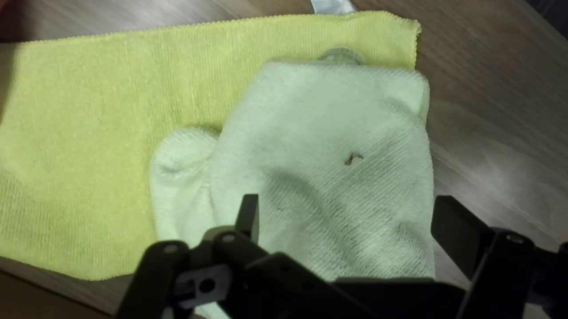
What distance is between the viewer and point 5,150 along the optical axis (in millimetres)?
207

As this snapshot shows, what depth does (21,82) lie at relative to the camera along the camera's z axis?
200 millimetres

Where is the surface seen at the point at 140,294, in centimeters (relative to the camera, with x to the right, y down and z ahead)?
(-3.9, 3.6, 8.7)

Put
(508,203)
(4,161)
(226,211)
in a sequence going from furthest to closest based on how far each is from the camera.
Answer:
(508,203) → (4,161) → (226,211)

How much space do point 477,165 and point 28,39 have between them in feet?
1.030

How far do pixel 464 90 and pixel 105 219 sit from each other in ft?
0.865

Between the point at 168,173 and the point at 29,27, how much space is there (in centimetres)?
12.4

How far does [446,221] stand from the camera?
5.82 inches

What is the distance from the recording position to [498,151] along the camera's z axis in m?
0.239

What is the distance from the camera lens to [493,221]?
0.252 meters

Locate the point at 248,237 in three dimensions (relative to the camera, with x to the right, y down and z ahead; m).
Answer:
(-0.014, 0.029, 0.124)

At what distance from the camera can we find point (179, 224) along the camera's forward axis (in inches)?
8.31

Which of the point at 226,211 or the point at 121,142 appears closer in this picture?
the point at 226,211

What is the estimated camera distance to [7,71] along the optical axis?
0.198 metres

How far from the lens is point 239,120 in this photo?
0.188m

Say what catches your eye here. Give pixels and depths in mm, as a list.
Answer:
- flat yellow cloth [89, 133]: 210 mm
- crumpled pale green cloth [310, 111]: 190 mm

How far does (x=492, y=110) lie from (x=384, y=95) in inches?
3.75

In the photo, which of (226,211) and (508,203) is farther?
(508,203)
